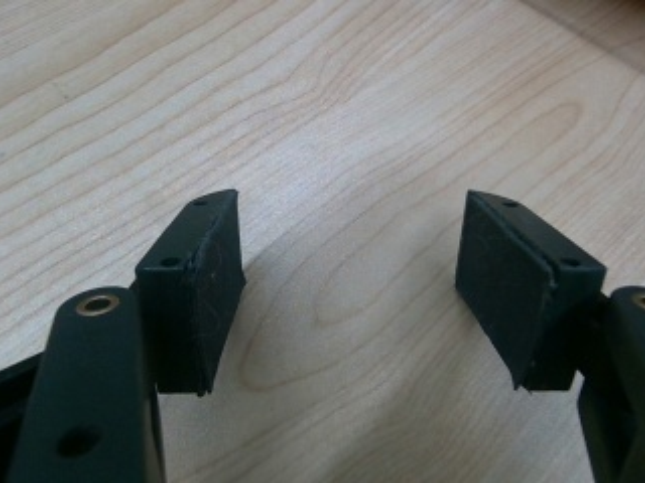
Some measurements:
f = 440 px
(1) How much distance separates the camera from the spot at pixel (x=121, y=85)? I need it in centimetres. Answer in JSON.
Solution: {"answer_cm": 13.3}
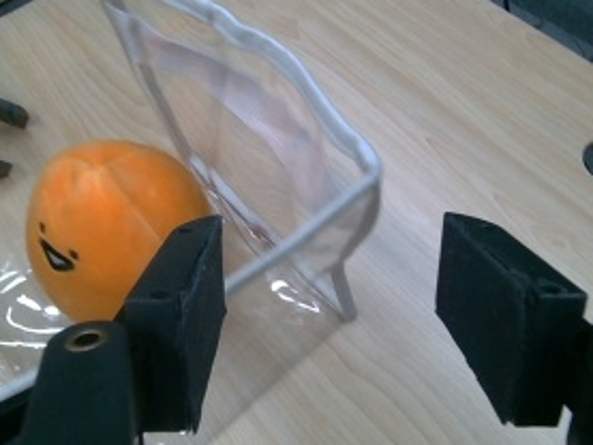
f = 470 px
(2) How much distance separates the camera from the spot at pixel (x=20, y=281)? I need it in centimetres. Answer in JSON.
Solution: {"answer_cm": 36.7}
